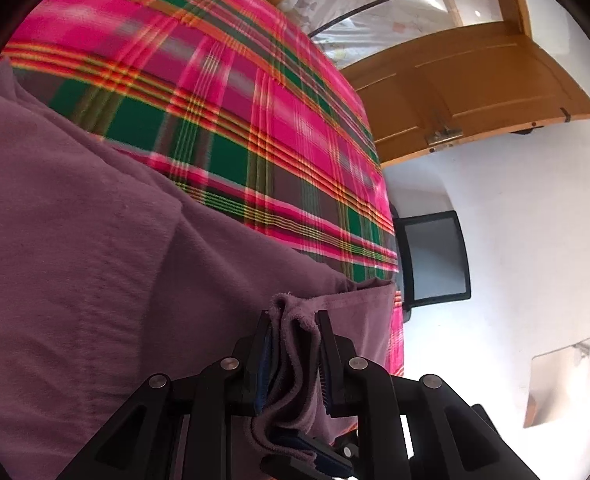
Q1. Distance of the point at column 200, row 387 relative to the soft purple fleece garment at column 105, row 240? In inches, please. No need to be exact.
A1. 2 in

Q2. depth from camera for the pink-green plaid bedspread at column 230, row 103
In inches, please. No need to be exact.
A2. 7 in

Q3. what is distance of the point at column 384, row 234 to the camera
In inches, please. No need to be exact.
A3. 16 in

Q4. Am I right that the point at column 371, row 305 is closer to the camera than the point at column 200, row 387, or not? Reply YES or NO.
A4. NO

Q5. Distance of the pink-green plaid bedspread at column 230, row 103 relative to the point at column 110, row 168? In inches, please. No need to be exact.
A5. 6 in

